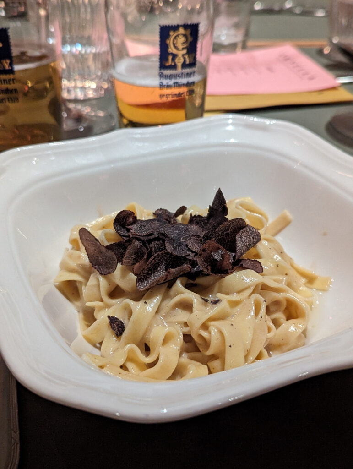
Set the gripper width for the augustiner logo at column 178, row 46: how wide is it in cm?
3.2 centimetres
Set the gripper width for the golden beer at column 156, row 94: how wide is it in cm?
6.4 centimetres
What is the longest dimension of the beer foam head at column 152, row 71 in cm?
6.6 centimetres
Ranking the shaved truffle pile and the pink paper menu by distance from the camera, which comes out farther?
the pink paper menu
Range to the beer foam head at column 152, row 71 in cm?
41.6 centimetres
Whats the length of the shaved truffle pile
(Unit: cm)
9.9 centimetres
